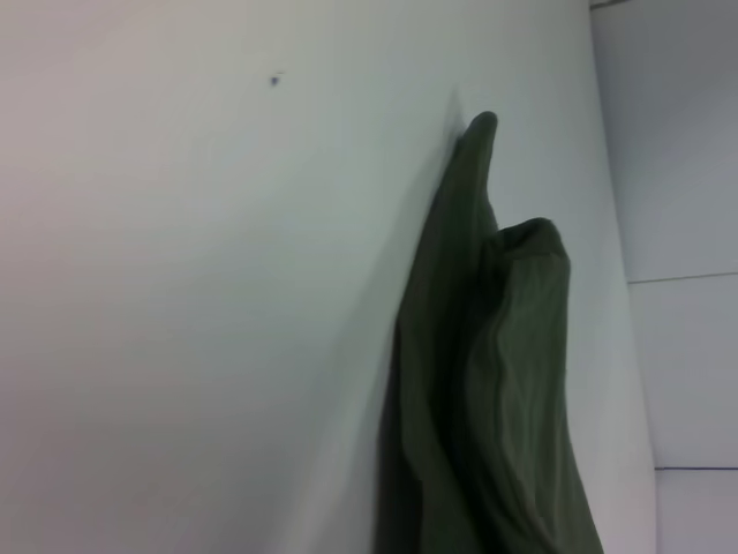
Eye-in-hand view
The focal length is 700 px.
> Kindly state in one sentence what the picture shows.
The picture shows a dark green, fabric-like object against a plain, pale surface, with light grey panels along the right side.
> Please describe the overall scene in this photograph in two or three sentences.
A dark green object with a soft, fabric-like appearance extends upward from the bottom of the image and ends in two rounded tips. It lies against a smooth, pale surface that is largely bare apart from a small dark speck. At the right, there are light grey panels separated by thin dark lines.
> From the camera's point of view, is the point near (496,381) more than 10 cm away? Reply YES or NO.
YES
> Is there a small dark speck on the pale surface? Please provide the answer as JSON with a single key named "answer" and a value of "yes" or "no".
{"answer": "yes"}
